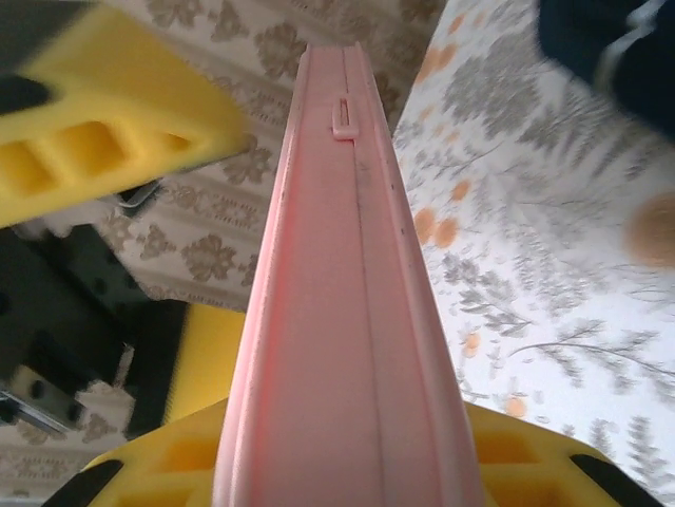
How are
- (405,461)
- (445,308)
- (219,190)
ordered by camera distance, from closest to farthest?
(405,461)
(445,308)
(219,190)

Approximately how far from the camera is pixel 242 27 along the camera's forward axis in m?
0.488

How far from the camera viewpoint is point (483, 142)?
1.160ft

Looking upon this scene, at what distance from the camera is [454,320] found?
1.059 ft

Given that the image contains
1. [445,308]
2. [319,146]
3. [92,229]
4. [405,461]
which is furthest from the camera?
[445,308]

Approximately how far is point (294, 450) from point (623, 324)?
22.1cm

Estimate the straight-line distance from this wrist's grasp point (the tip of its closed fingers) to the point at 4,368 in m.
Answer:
0.096

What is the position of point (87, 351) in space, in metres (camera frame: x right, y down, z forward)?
(-0.093, 0.036, 0.150)

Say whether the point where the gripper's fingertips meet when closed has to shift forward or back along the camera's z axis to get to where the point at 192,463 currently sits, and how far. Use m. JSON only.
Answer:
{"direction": "back", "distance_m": 0.026}

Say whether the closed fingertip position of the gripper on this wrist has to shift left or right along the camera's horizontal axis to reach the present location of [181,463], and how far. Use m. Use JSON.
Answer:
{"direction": "left", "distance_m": 0.026}

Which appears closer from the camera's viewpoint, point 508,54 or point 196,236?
point 508,54

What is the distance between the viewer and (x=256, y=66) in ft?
1.655

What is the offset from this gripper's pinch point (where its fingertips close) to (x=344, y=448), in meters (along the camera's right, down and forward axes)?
(-0.001, -0.012, -0.045)

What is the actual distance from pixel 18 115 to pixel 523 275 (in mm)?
275

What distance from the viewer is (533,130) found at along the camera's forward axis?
305 mm

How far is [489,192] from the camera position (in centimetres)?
32.8

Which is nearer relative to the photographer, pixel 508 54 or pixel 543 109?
pixel 543 109

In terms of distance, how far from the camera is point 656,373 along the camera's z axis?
0.190m

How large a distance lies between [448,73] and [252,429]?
1.511ft

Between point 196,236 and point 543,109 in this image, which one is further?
point 196,236

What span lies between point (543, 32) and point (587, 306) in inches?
6.96

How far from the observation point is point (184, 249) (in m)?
0.540

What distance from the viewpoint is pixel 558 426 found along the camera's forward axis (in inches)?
8.84

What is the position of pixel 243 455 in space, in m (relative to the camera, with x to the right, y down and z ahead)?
(-0.011, 0.024, 0.048)

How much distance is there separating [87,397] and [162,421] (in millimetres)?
507

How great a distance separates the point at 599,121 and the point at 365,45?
0.363 m

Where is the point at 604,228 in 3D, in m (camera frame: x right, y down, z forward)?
(0.151, -0.014, 0.233)
